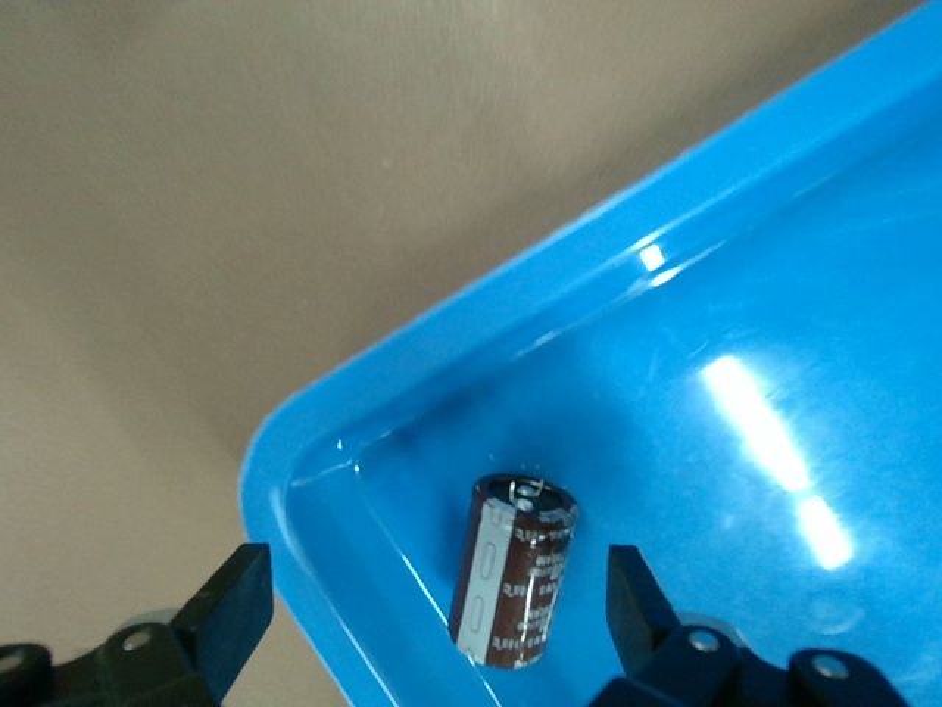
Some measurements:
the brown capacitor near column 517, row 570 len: 52 millimetres.
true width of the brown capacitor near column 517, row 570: 28 millimetres.
